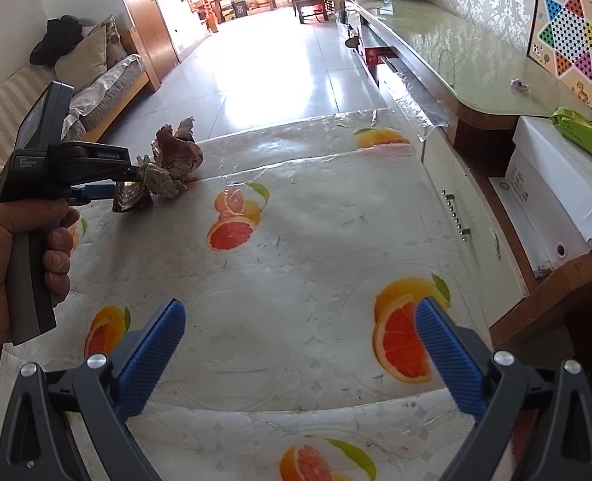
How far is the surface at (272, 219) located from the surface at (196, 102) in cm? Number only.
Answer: 155.9
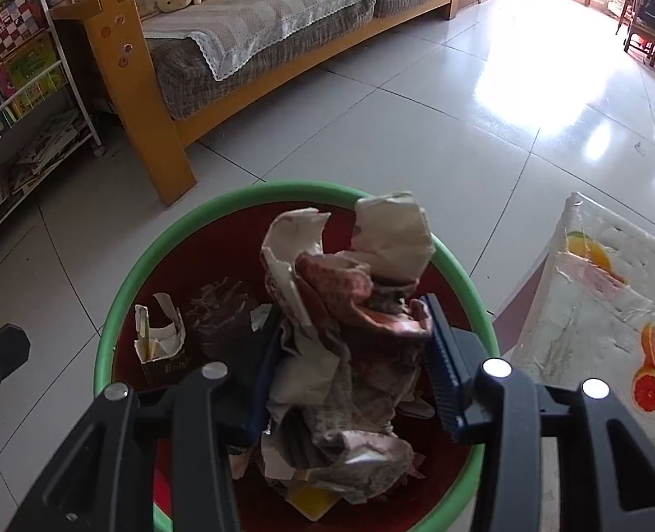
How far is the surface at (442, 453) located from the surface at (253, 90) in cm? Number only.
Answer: 93.8
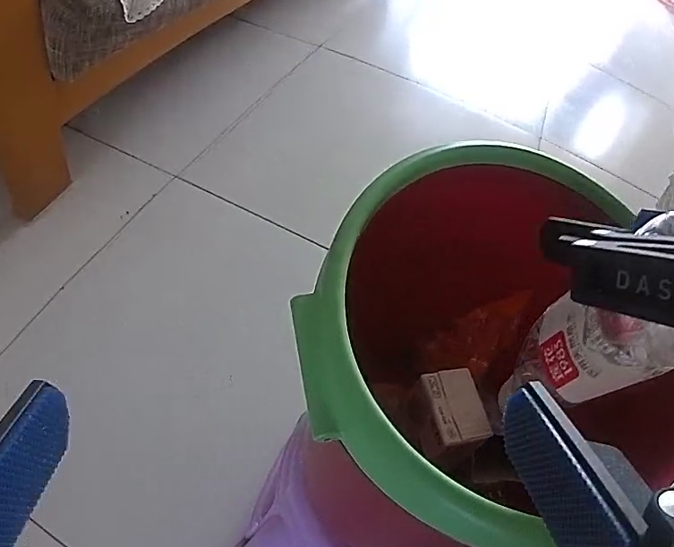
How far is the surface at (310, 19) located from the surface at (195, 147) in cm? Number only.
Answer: 63.3
